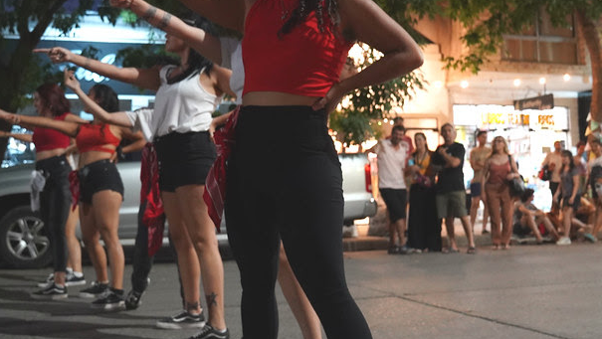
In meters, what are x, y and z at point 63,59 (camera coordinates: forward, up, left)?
(4.51, 0.60, 1.29)

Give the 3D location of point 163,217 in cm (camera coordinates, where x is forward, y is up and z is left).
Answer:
(593, -34, 97)

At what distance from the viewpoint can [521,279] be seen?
7.94 meters

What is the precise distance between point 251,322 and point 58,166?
180 inches

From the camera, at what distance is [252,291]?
3092mm

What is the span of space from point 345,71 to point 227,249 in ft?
30.5

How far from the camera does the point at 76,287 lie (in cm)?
808

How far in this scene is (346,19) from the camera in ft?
9.22

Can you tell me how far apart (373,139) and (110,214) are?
9.35 metres

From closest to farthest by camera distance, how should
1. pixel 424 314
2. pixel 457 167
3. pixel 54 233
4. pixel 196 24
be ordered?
1. pixel 196 24
2. pixel 424 314
3. pixel 54 233
4. pixel 457 167

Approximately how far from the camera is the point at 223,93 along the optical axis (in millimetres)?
5095

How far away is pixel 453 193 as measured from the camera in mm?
12744

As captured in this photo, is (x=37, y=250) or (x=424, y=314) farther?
(x=37, y=250)

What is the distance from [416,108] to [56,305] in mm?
16404

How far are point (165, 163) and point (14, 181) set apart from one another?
634 centimetres

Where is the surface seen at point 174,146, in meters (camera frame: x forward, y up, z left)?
(4.75, 0.13, 0.71)

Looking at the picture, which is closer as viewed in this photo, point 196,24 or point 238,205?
point 238,205

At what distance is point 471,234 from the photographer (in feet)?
41.8

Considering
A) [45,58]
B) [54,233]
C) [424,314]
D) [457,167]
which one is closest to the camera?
[424,314]

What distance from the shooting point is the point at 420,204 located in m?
13.1

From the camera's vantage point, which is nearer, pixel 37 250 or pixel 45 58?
pixel 37 250

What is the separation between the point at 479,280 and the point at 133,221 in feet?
15.5

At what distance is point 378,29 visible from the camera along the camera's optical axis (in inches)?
108
